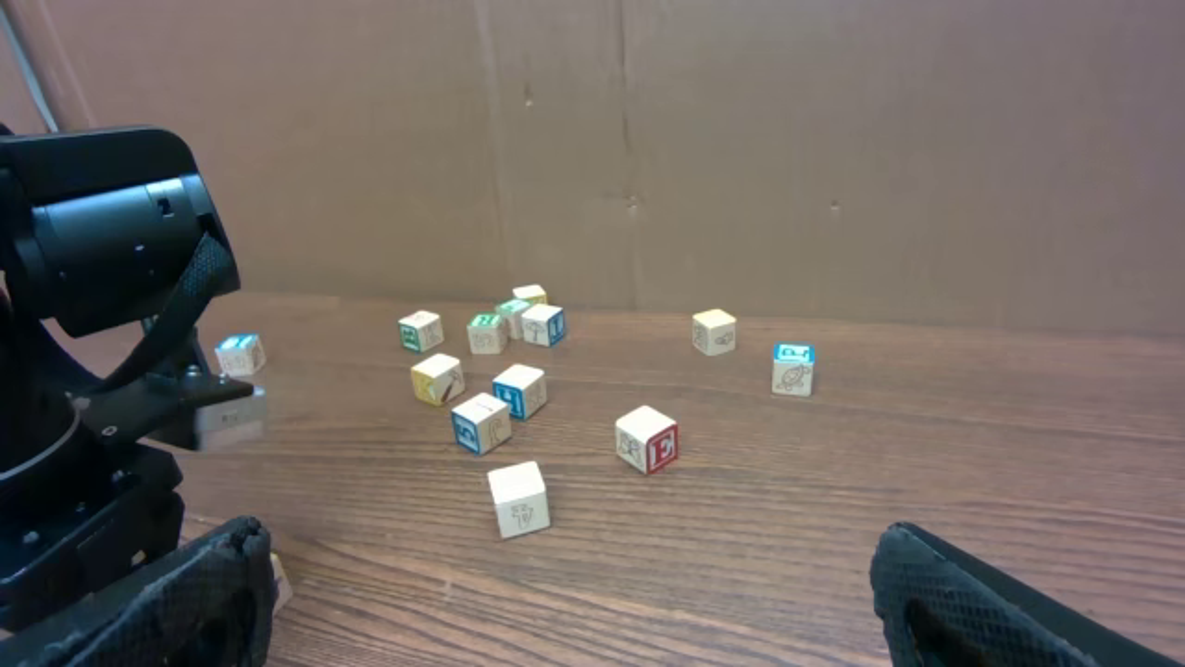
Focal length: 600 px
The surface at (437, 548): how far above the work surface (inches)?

0.0 in

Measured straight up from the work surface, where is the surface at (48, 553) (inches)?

4.7 in

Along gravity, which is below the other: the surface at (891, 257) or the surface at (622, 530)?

the surface at (622, 530)

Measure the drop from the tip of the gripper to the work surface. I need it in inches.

7.4 in

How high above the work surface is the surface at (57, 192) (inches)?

9.2 in

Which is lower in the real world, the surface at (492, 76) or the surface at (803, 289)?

the surface at (803, 289)

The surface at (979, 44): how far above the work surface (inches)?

9.6 in

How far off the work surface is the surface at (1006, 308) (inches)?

0.8 in

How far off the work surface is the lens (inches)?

10.2 in

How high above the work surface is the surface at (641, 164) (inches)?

6.1 in

